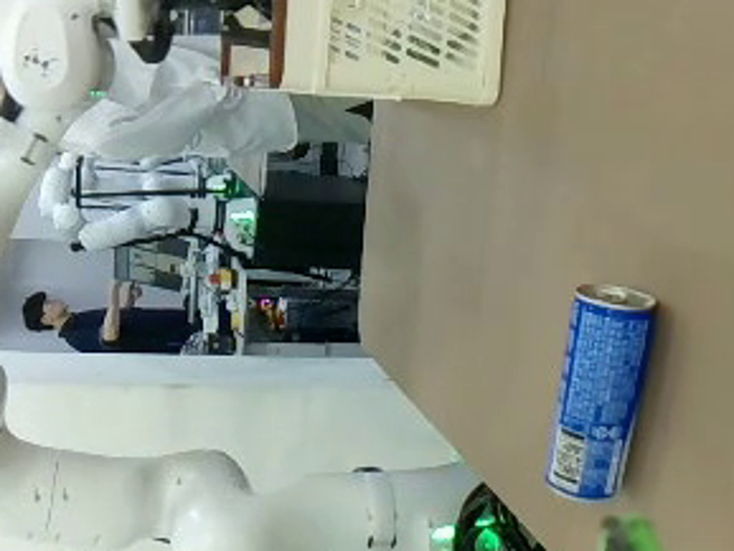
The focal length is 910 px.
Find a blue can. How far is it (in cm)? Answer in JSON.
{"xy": [610, 323], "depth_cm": 54.1}
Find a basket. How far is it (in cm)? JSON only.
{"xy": [392, 11], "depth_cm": 74.5}
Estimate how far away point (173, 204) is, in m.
3.02
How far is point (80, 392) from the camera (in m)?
1.94
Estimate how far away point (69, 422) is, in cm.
194.5
